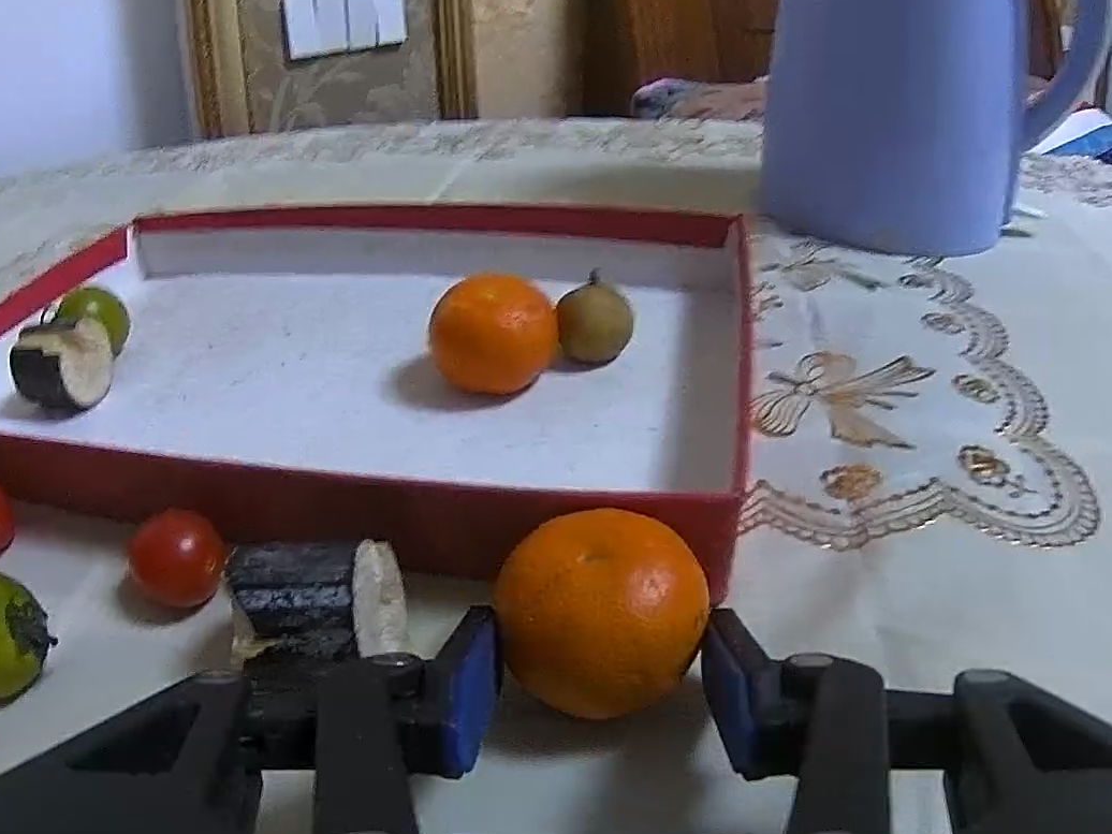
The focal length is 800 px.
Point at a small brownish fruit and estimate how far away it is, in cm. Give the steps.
Position in the image: (598, 322)
Edge pixels: (564, 352), (621, 294)
Size in the image = sqrt((621 - 564)^2 + (352 - 294)^2) = 81 px
Actual size ≈ 2.9 cm
Depth = focal length * actual size / size in the image = 800 * 2.9 / 81 = 28.6 cm
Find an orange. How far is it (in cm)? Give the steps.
Position in the image: (603, 594)
Edge pixels: (500, 633), (708, 593)
Size in the image = sqrt((708 - 500)^2 + (633 - 593)^2) = 212 px
Actual size ≈ 3.7 cm
Depth = focal length * actual size / size in the image = 800 * 3.7 / 212 = 14.0 cm
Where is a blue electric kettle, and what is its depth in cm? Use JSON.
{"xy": [895, 133], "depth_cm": 37.6}
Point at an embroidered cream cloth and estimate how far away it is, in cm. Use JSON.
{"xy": [1051, 458], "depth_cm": 23.9}
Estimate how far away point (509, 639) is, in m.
0.14
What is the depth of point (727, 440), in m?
0.24
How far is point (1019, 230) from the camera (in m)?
0.44
